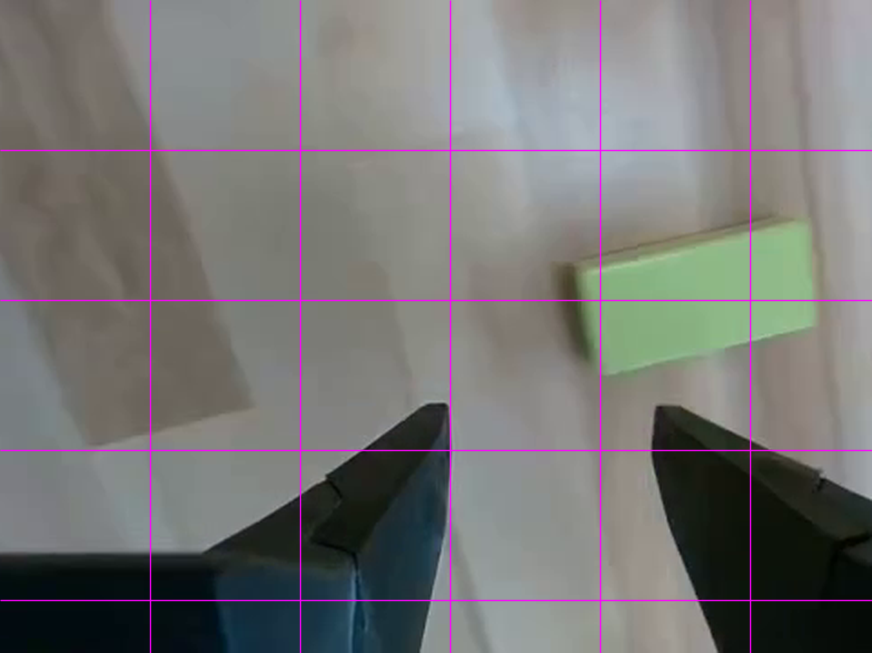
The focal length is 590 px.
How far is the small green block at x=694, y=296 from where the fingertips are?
6.7 cm
